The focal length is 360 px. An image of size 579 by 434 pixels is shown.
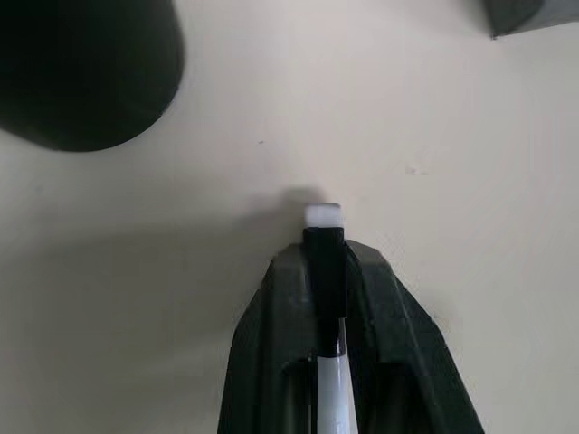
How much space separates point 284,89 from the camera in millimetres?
116

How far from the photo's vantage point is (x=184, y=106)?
112 millimetres

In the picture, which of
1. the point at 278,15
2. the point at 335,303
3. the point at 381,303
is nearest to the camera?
the point at 381,303

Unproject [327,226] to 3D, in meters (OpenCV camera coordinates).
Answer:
(0.010, 0.002, 0.094)

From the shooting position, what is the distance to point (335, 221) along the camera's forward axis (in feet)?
0.31

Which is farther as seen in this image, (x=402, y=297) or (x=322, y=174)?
(x=322, y=174)

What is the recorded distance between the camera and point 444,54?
124 millimetres

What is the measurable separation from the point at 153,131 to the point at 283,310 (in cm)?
7.5

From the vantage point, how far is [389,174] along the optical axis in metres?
0.12

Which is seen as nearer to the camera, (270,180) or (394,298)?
(394,298)

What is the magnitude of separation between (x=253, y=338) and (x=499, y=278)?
0.303 ft

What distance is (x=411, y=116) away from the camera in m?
0.12

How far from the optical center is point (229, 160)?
0.364ft

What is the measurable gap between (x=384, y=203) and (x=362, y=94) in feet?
0.12

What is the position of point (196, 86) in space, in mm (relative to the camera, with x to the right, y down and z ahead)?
(-29, -43, 113)

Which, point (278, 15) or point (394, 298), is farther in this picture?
point (278, 15)

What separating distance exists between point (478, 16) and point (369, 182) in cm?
7.6

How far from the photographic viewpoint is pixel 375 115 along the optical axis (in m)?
0.12

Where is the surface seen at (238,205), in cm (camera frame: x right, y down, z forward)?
(-1.5, -0.5, 11.0)

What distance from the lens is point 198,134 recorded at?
0.365ft

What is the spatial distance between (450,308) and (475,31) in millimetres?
100

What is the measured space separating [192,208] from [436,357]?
7.7cm

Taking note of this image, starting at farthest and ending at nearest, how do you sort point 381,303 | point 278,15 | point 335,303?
point 278,15, point 335,303, point 381,303
